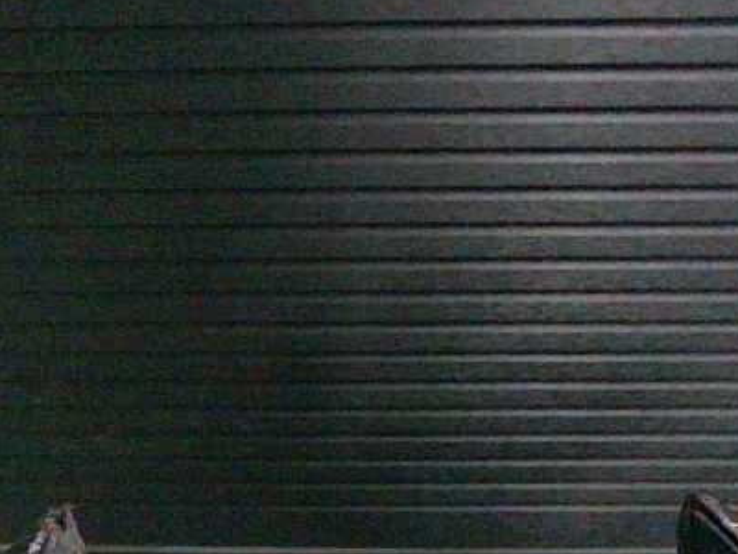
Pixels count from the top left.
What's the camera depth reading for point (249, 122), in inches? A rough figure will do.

About 17 in.

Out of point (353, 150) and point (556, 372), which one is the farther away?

Farther: point (556, 372)

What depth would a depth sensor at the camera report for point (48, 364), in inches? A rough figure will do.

About 19 in.

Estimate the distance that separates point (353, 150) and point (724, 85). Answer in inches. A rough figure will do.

Best guess: 8 in.

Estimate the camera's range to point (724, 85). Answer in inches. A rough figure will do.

It's roughly 17 in from the lens.

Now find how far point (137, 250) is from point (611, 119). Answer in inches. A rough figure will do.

Just about 11 in.

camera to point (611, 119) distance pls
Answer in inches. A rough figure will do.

Roughly 17 in.

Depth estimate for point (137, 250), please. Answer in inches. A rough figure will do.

Looks like 18 in.

